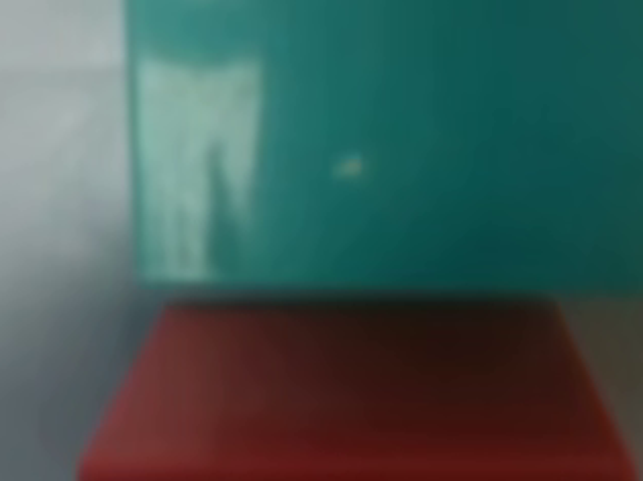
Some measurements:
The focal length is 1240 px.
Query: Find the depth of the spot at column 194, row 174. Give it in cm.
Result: ~9.0cm
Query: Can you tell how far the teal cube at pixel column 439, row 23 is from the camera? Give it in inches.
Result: ~3.4in
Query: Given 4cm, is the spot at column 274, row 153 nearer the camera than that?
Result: no
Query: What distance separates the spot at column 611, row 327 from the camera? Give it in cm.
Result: ~13.6cm
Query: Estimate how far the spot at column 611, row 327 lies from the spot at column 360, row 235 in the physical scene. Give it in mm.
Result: ~55mm
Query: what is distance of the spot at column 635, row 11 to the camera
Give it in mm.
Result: ~86mm
